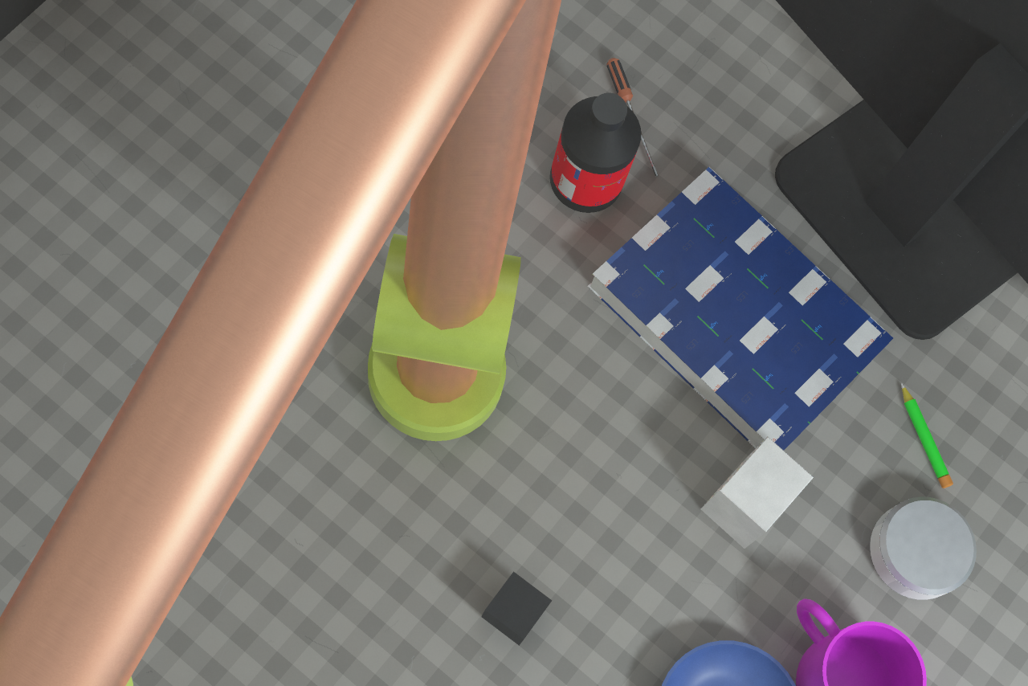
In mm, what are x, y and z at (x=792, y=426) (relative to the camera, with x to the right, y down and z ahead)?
(242, 72, 1295)

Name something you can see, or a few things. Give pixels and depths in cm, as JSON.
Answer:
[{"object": "book", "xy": [739, 312], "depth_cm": 132.4}, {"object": "mug", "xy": [856, 654], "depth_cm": 126.4}]

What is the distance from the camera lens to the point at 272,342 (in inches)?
27.17

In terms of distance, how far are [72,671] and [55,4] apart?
86.9 cm

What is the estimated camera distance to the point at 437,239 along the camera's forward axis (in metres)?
0.98

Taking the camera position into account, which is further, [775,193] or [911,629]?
[775,193]

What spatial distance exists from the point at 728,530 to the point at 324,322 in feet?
2.18

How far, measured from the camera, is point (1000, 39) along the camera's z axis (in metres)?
1.15

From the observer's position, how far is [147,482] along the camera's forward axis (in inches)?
27.18

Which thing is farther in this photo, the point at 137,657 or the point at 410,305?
the point at 410,305

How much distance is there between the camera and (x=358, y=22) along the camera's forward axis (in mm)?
688

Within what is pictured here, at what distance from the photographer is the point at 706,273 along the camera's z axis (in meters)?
1.33

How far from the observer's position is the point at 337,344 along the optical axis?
4.307 ft

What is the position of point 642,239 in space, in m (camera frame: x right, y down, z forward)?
(0.116, -0.093, 1.338)

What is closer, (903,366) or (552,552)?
(552,552)

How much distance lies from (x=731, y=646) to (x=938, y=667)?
188 mm

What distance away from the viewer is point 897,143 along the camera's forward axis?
4.657 ft

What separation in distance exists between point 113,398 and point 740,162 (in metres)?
0.61
